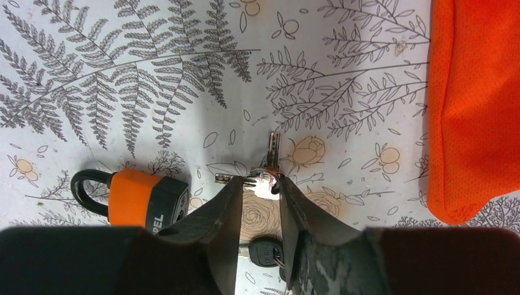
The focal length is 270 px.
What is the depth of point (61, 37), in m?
0.14
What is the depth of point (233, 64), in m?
0.13
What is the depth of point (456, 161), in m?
0.12
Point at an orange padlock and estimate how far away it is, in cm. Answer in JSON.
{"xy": [148, 196], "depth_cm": 14.7}
